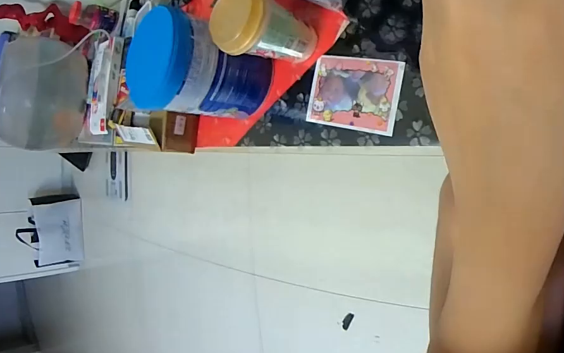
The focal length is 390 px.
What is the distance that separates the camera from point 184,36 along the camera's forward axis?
425 millimetres

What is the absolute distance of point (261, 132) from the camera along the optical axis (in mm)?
566

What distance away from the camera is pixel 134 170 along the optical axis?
5.642 ft

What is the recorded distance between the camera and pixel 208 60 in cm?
45.2

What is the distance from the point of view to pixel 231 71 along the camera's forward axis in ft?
1.590

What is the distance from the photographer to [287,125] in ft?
1.742

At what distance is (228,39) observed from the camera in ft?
1.360

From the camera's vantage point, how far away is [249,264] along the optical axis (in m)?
1.222

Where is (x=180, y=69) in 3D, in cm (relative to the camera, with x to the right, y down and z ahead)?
(-12.3, -11.7, 42.8)

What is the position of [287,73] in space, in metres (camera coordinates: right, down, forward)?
(0.003, -0.140, 0.529)

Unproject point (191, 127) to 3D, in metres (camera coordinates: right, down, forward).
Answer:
(-0.160, -0.080, 0.661)

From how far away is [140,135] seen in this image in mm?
631
